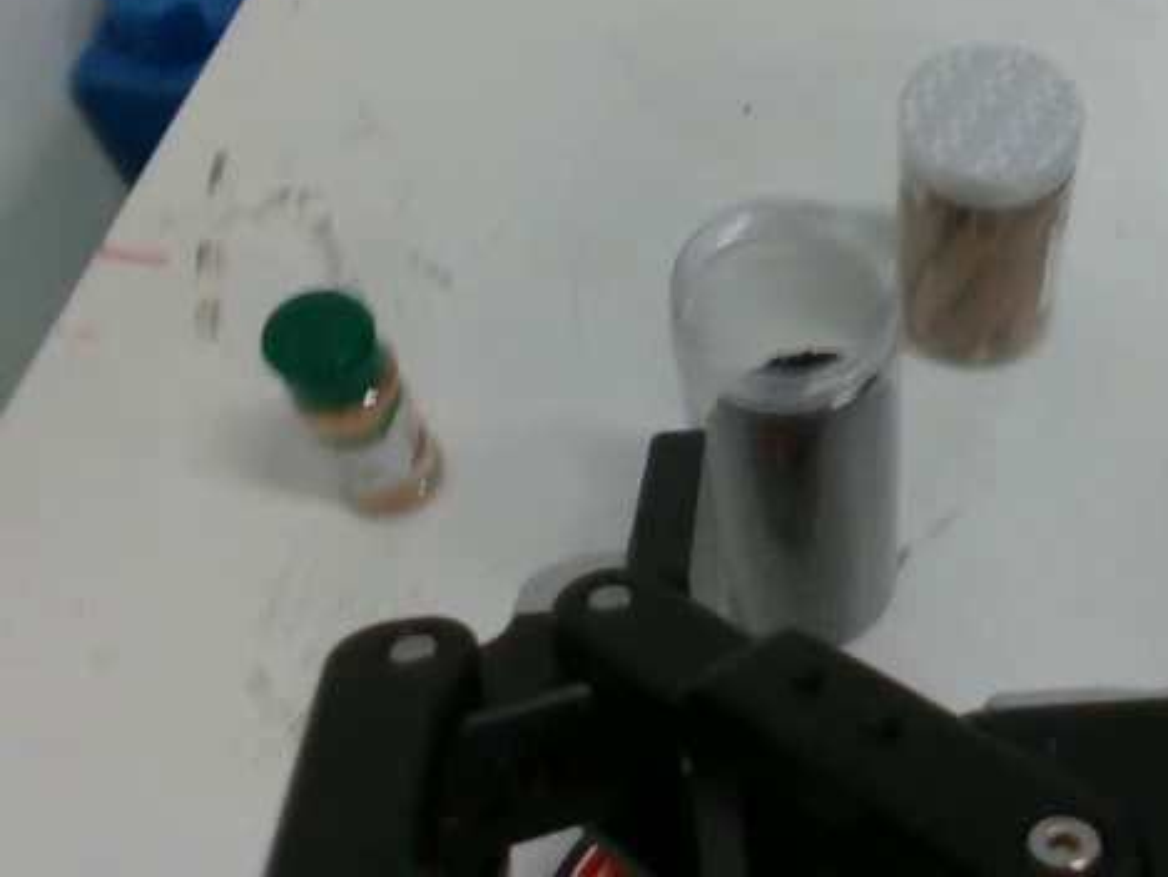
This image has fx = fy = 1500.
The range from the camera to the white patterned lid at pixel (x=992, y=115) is 514 millimeters.
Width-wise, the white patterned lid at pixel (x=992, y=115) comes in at 61 millimeters.
